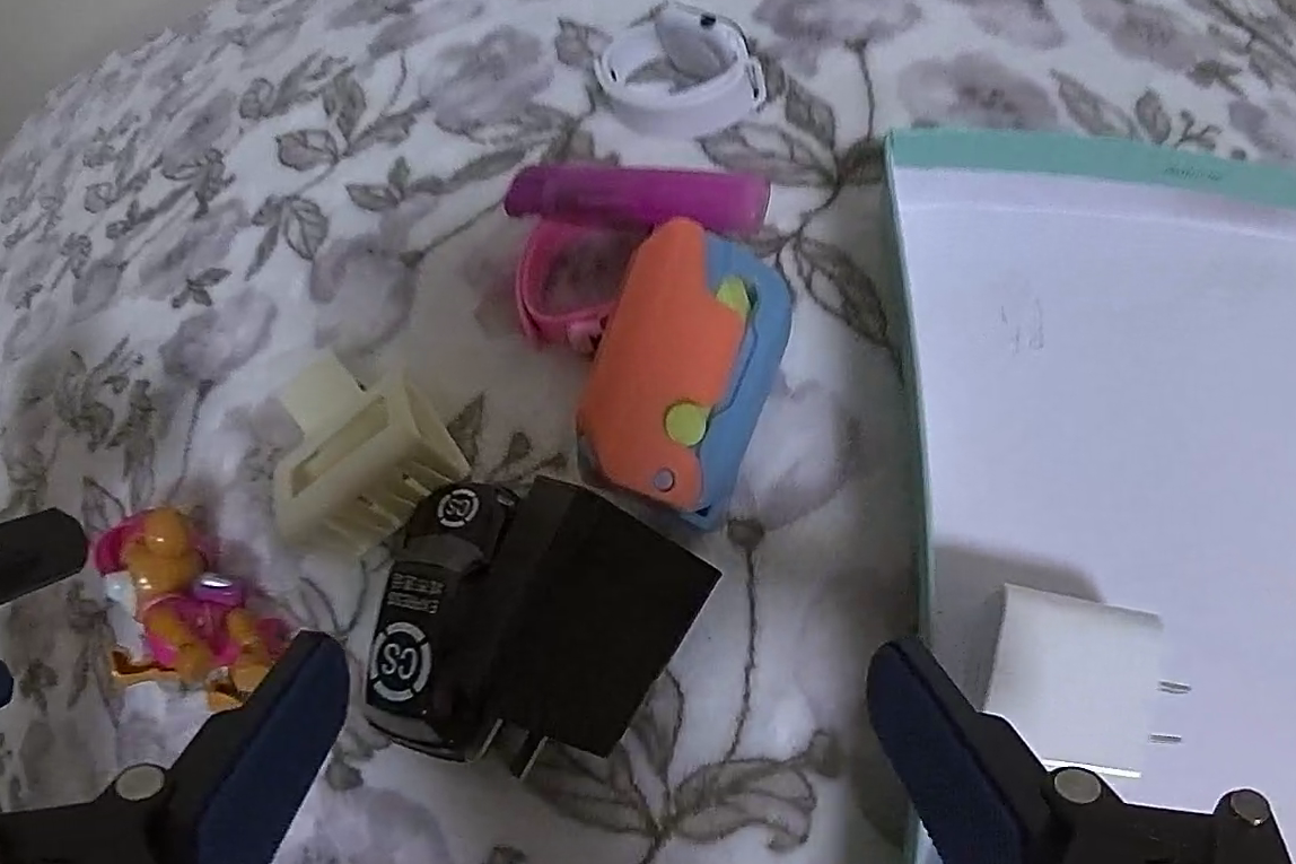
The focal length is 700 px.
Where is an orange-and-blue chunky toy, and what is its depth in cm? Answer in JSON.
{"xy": [699, 326], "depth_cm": 16.6}
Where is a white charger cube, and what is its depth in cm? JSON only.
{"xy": [1075, 669], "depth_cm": 11.2}
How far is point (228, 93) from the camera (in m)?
0.350
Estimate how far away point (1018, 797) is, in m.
0.065
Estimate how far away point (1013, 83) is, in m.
0.204
